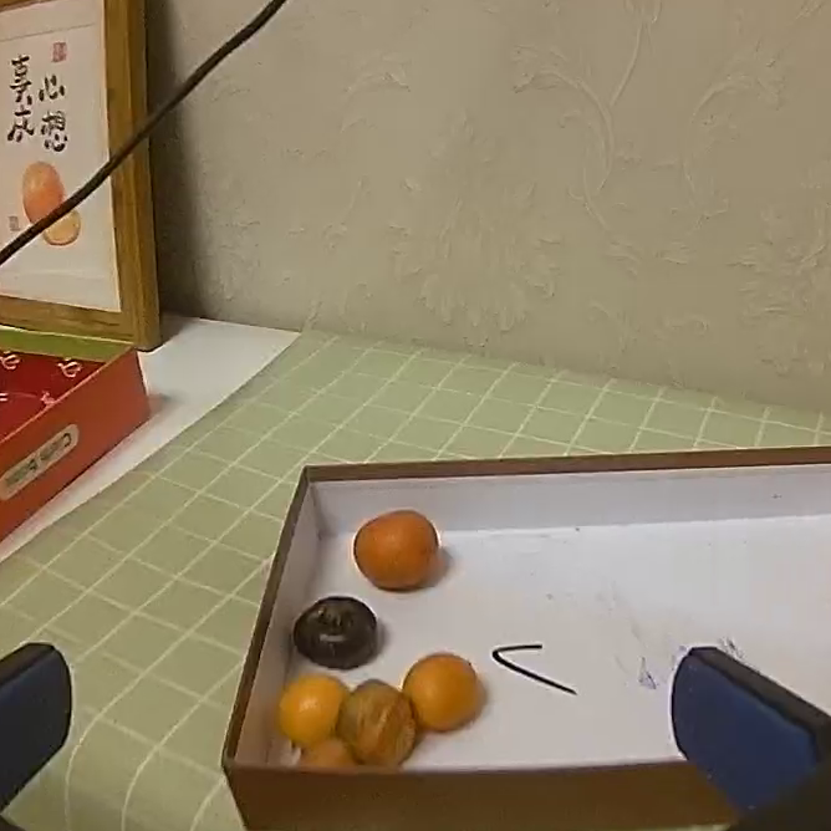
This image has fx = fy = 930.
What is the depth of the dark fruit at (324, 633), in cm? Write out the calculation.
True size ≈ 4.0 cm
Edge pixels: (292, 633), (378, 633)
Size in pixels = 378 − 292 = 86 px
Depth = focal length × true size ÷ size in pixels = 930 × 4.0 ÷ 86 = 43.3 cm
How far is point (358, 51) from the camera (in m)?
0.651
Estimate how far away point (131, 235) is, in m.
0.745
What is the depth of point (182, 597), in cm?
48.1
